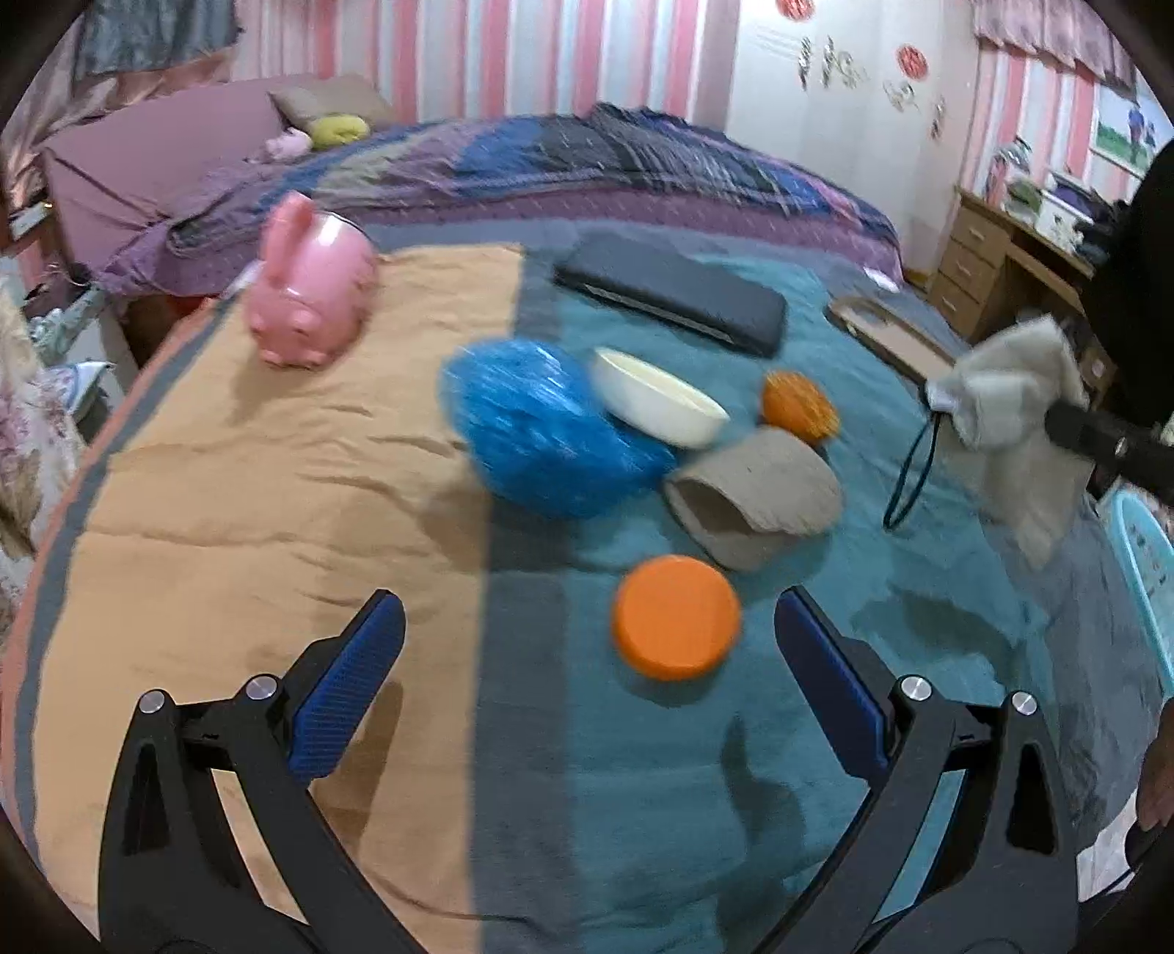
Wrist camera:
Edge to edge, the crumpled blue plastic bag located at (543, 430) spans 5 cm.
The actual length of the crumpled blue plastic bag located at (543, 430) is close to 8 cm.
The picture puts the crumpled blue plastic bag located at (543, 430) at a depth of 15 cm.
In the depth comparison of the teal blanket located at (660, 770) and the white lid located at (656, 396), the closer one is the teal blanket.
The camera is separated from the orange lid located at (676, 618) by 13 cm.
